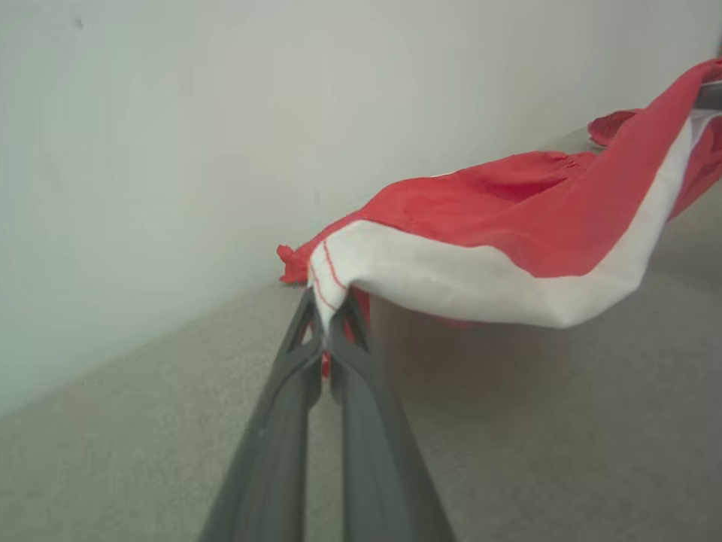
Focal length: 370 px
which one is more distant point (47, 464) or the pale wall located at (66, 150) the pale wall located at (66, 150)
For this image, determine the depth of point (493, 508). roughly 16.6cm
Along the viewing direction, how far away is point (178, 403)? roughly 23.7cm
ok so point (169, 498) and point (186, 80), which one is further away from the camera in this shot point (186, 80)
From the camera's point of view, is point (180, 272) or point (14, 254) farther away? point (180, 272)
